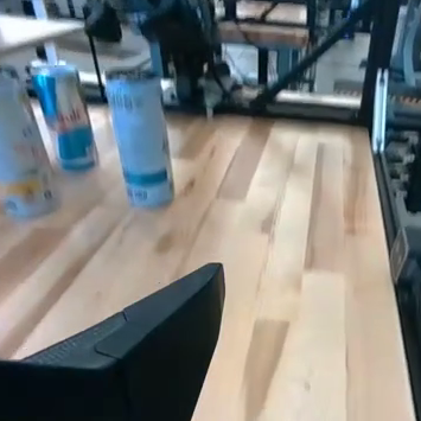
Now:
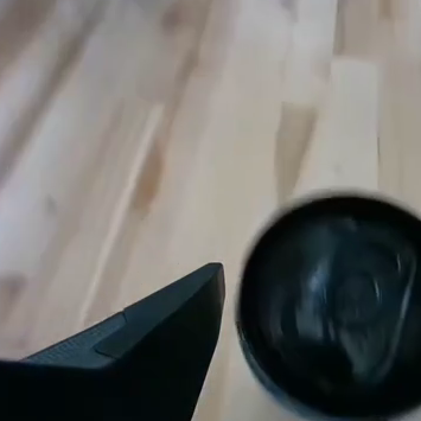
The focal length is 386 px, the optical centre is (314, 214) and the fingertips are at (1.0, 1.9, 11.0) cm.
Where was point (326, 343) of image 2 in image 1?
out of view
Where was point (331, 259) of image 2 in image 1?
out of view
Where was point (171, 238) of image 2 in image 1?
out of view
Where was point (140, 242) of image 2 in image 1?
out of view
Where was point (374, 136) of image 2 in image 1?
[342, 347]
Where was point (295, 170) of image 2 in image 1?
[264, 390]
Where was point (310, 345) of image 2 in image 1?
out of view
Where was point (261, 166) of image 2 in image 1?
[230, 386]
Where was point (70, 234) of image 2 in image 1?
out of view
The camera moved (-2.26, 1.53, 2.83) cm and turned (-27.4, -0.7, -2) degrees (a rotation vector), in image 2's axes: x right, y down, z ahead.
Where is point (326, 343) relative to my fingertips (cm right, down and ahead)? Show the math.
In image 1: out of view, so can't triangulate
Estimated depth ≈ 11.4 cm
Right of the camera = (x − centre x) × depth ÷ focal length = (326 − 314) × 11.4 ÷ 386 = 0.4 cm
Down from the camera = (y − centre y) × depth ÷ focal length = (343 − 214) × 11.4 ÷ 386 = 3.8 cm
Offset = (right, down, depth) − fingertips = (0.4, 3.8, 11.4) − (1.0, 1.9, 11.0) = (-0.6, 1.9, 0.4) cm
Would closing now pinch that exact spot? no
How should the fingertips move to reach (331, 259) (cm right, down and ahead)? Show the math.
In image 1: out of view, so can't triangulate
Estimated depth ≈ 12.3 cm
Right of the camera = (x − centre x) × depth ÷ focal length = (331 − 314) × 12.3 ÷ 386 = 0.5 cm
Down from the camera = (y − centre y) × depth ÷ focal length = (259 − 214) × 12.3 ÷ 386 = 1.4 cm
Offset = (right, down, depth) − fingertips = (0.5, 1.4, 12.3) − (1.0, 1.9, 11.0) = (-0.5, -0.5, 1.3) cm
Would closing now pinch that exact spot? maybe
